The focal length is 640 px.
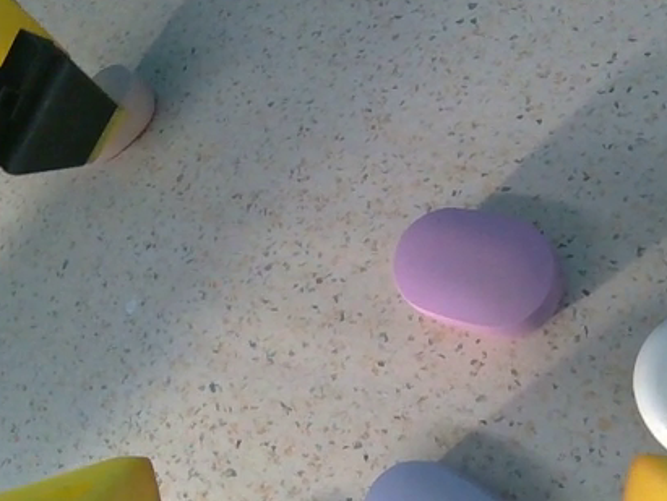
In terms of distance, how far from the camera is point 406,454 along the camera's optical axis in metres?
0.229

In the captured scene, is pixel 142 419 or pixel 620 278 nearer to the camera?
pixel 620 278

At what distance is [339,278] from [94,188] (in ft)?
0.596

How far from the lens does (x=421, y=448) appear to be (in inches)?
8.95

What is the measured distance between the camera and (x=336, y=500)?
0.777 feet

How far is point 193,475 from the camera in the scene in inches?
10.73

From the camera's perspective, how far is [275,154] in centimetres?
31.4

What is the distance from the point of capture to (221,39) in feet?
1.202

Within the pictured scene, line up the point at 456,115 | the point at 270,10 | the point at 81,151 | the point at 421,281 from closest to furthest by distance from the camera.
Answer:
the point at 421,281
the point at 456,115
the point at 81,151
the point at 270,10

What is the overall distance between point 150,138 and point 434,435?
9.30 inches

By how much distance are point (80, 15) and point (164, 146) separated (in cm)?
16.5

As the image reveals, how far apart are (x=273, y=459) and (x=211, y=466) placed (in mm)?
31

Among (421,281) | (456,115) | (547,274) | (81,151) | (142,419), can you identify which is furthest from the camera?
(81,151)

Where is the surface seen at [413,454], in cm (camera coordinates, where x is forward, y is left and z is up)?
(22.8, -2.9, -7.4)

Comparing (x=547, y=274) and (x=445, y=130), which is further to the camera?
(x=445, y=130)

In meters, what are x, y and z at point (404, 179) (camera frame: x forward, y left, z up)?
(0.272, -0.031, 0.031)

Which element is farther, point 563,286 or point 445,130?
point 445,130

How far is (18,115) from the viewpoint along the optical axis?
0.292m

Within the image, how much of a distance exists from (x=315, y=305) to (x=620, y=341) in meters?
0.123

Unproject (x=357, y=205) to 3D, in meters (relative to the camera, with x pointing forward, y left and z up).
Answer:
(0.279, -0.011, 0.020)

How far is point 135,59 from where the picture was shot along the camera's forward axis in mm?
402

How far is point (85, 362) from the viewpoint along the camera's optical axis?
0.330 metres

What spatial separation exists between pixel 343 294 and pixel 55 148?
0.156 m
